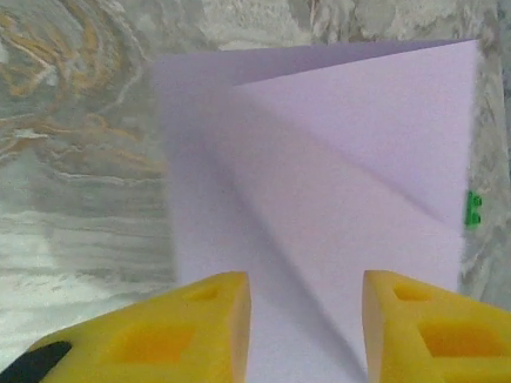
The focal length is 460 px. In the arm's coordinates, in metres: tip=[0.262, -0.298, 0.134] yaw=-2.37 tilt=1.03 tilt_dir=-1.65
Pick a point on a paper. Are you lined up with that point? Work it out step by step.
Paper: at (320, 158)
Where the gripper would land if lowered straight down: (50, 251)
Offset right in the image ≈ 0.021 m
Offset up in the image ≈ 0.030 m
Image right, in the arm's axes = (cos(yaw), sin(yaw)) = (cos(-2.37), sin(-2.37)) = (-0.717, -0.697)
Image up, in the arm's axes = (-sin(yaw), cos(yaw)) = (0.697, -0.717)
Move = offset right * image right + offset up * image up = 0.021 * (-0.717, -0.697) + 0.030 * (0.697, -0.717) = (0.006, -0.036) m
Target = tip + move = (0.262, -0.298) + (0.006, -0.036) = (0.268, -0.334) m
Length of the move = sqrt(0.006^2 + (-0.036)^2) = 0.036 m
Lined up (within 0.02 m)? 0.036 >= 0.02, so no
